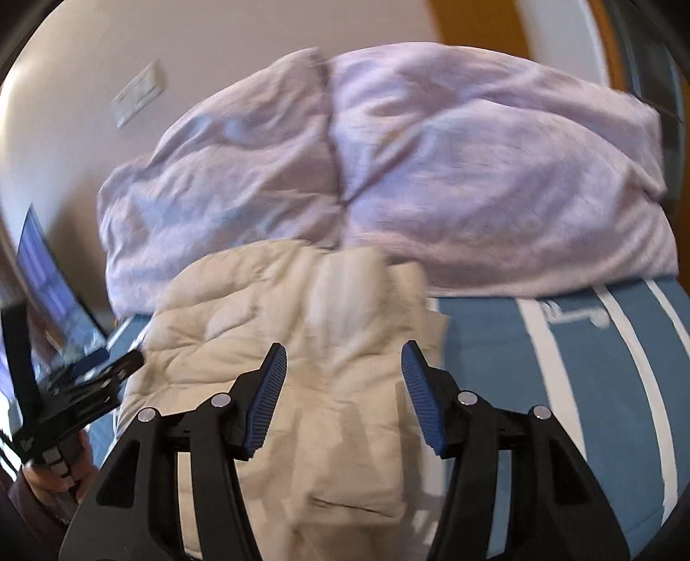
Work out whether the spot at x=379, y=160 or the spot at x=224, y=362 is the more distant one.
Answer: the spot at x=379, y=160
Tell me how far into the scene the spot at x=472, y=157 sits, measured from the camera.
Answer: 224 mm
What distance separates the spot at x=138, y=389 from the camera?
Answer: 178 mm
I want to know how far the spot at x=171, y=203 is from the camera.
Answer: 347 mm
